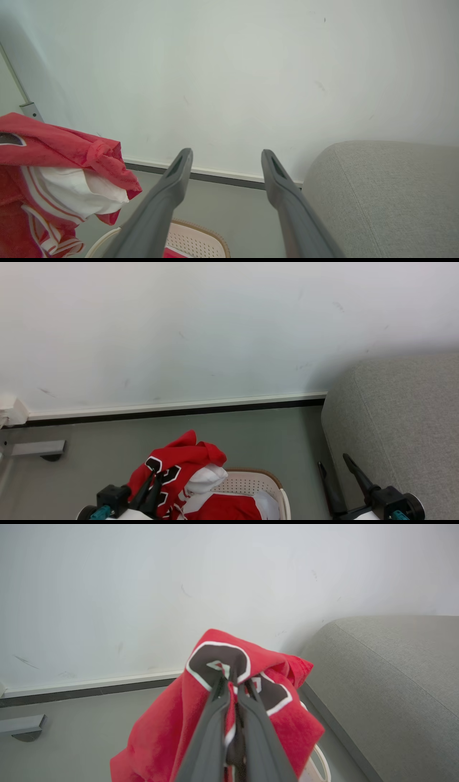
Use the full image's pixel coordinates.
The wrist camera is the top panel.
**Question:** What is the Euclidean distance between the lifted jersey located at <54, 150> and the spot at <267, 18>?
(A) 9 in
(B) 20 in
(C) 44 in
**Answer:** B

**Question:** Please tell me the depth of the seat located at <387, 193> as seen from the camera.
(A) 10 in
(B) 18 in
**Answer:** A

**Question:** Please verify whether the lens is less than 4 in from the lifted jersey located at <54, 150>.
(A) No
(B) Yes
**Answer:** A

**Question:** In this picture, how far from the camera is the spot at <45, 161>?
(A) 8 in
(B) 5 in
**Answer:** A

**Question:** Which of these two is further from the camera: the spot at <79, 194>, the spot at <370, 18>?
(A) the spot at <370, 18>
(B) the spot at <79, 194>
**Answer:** A

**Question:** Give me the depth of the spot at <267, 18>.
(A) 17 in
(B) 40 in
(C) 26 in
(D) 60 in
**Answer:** A

